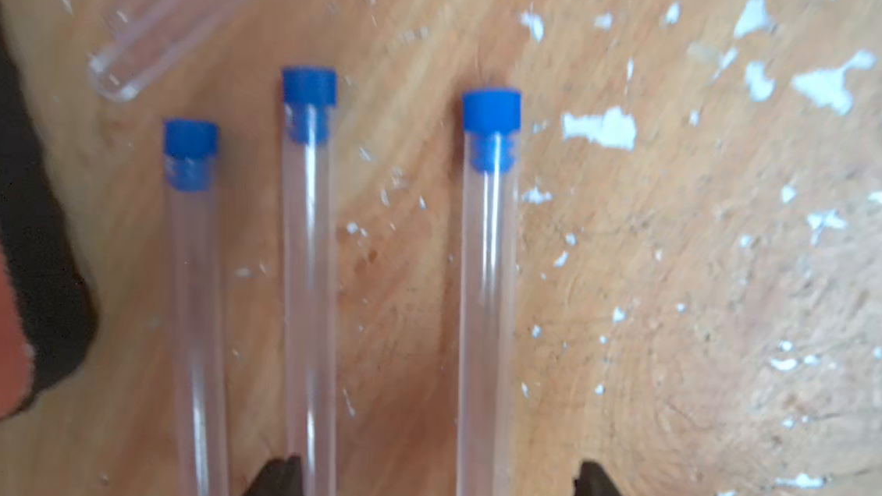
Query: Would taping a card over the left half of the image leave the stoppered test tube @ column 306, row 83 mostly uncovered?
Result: no
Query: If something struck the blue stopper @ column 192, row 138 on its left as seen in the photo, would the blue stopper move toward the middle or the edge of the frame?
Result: the middle
